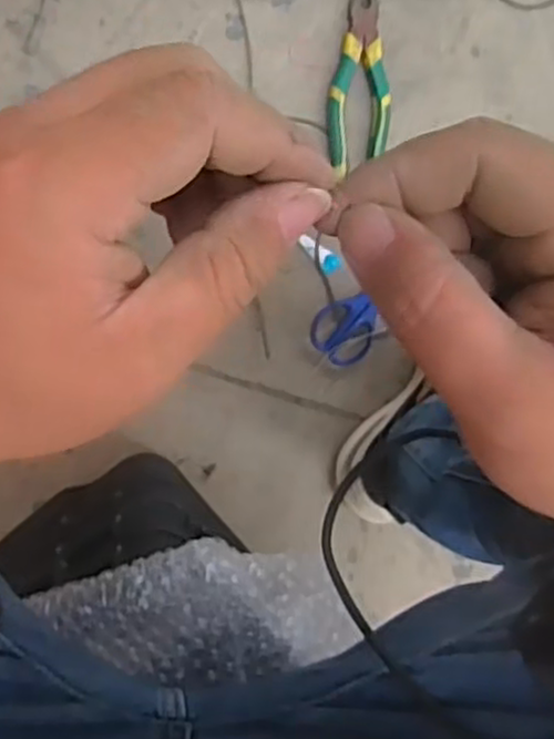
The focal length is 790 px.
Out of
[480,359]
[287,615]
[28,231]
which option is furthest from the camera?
[287,615]

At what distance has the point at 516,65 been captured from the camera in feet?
2.554

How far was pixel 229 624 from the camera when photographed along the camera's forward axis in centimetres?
52.0

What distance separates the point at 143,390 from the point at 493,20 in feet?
2.391

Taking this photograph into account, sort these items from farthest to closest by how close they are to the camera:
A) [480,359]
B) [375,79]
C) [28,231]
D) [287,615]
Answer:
[375,79]
[287,615]
[480,359]
[28,231]

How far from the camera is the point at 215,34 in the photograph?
730mm

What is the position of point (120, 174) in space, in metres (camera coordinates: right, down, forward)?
(-0.032, -0.040, 0.157)

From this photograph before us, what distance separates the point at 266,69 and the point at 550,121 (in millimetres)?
293

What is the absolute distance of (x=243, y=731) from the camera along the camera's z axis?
388 mm

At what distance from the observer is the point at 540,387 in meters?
0.181

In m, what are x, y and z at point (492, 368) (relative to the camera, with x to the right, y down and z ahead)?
(0.048, -0.001, 0.182)

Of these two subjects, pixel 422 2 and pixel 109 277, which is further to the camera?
pixel 422 2

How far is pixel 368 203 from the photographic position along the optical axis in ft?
0.641

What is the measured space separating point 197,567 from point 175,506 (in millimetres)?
127

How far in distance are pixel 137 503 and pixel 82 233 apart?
50.7cm

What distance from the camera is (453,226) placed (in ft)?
0.677

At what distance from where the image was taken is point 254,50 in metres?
0.734

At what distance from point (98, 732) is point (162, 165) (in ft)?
0.978

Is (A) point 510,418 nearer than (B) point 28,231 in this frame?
No

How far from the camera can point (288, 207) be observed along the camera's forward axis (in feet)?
0.610

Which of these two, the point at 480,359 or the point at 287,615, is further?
the point at 287,615

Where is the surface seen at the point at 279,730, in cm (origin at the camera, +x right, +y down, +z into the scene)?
(0.0, 16.4, 38.7)
